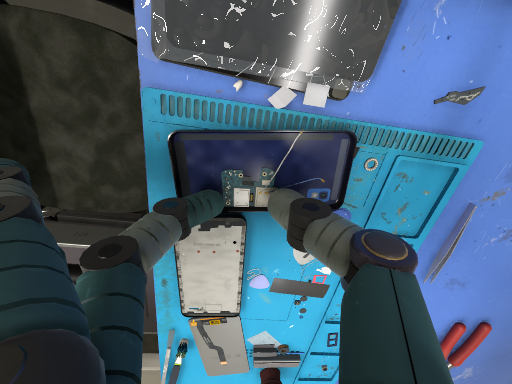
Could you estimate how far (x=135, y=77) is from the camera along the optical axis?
1.391ft

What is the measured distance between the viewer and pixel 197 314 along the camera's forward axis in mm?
282

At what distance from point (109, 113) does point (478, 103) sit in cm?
55.7

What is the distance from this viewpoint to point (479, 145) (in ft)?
0.669

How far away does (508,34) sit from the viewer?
168mm

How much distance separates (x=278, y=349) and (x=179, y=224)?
28.7cm

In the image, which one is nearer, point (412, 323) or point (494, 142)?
point (412, 323)

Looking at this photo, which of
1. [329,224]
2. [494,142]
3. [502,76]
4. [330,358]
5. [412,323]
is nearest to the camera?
[412,323]

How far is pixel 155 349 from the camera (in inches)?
63.69

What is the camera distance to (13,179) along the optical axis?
0.399 feet

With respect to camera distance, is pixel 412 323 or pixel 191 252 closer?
pixel 412 323

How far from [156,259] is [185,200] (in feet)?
0.167

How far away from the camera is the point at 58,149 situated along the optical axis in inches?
18.80

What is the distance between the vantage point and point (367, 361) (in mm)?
77

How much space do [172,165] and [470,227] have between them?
327mm

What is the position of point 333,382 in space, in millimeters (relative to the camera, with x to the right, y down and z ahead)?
(136, 334, 391)

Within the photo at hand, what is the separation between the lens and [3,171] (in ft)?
0.414

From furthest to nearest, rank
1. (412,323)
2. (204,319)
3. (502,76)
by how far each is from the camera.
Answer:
1. (204,319)
2. (502,76)
3. (412,323)

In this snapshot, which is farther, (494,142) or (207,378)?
(207,378)

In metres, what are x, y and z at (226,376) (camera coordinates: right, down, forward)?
(-0.049, 0.304, 0.368)

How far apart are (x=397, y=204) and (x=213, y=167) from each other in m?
0.191

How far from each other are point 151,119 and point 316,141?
0.138m

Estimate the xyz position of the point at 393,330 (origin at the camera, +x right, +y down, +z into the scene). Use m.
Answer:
(0.051, 0.051, 0.083)
